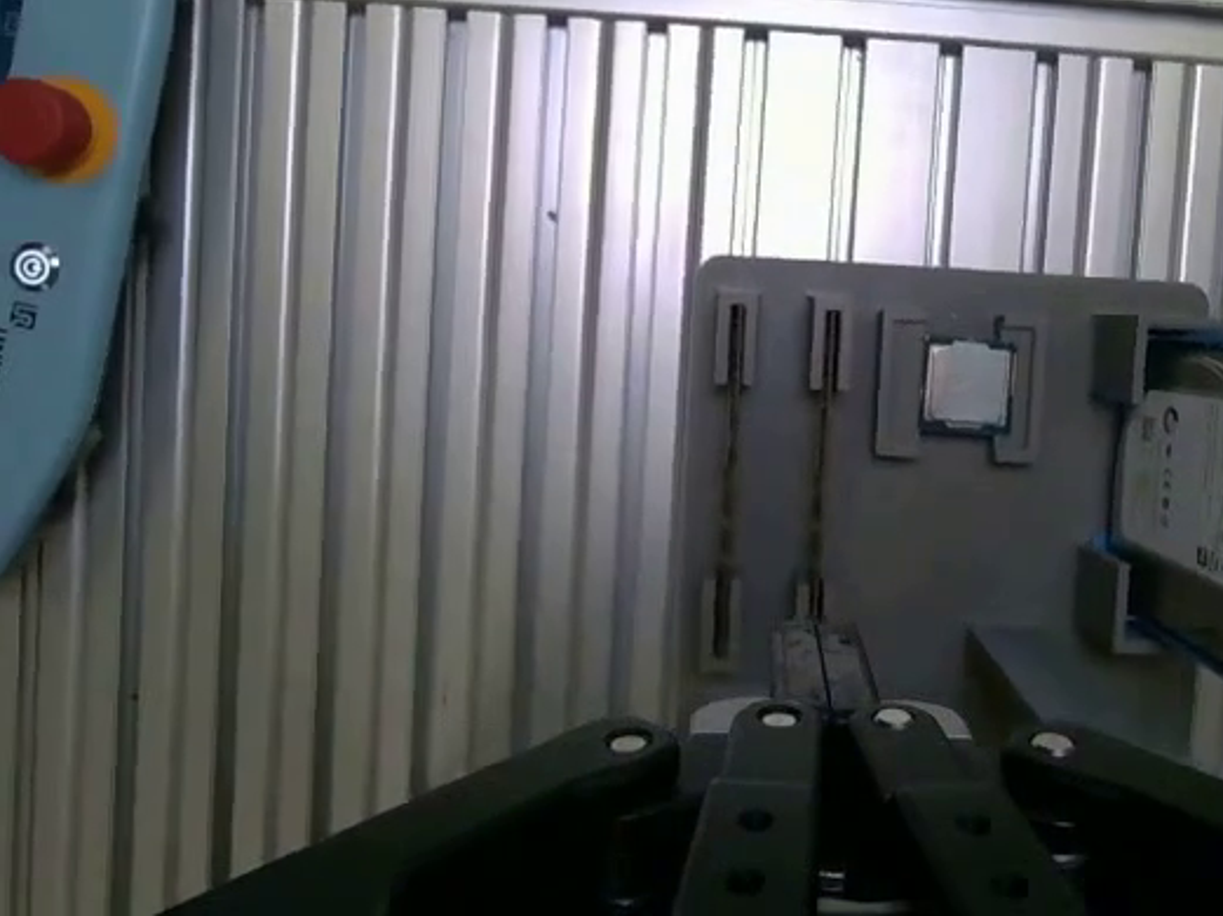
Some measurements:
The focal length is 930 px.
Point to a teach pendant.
column 43, row 167
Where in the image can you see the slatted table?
column 468, row 379
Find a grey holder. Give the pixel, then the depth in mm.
column 935, row 541, 373mm
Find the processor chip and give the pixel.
column 963, row 384
